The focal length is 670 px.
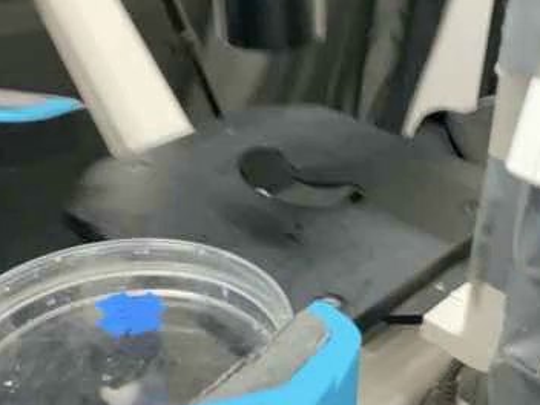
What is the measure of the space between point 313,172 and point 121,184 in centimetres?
10.1

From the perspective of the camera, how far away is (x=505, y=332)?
213 millimetres

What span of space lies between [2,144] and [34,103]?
2.6 cm

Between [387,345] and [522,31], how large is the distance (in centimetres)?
17.4

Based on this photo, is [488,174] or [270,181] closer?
[488,174]

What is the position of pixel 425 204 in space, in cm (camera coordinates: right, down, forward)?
(7.7, 0.1, 32.7)

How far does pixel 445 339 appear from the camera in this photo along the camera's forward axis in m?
0.26

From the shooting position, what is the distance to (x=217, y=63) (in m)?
1.14

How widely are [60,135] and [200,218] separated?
0.08m

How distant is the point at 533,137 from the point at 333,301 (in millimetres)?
125

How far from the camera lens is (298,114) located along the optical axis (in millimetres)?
427

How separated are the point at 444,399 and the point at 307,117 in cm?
19.8

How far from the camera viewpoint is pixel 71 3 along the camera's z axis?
1.412 feet

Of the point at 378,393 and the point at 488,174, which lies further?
the point at 378,393

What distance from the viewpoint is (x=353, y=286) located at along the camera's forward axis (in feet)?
0.90

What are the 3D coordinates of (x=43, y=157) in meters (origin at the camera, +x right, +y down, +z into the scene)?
(-0.108, -0.021, 0.337)

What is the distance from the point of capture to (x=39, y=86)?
0.95m

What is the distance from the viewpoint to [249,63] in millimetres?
1195

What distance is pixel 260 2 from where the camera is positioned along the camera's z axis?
11.33 inches

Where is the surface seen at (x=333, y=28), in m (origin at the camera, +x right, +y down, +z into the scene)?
(0.124, -0.333, 1.313)
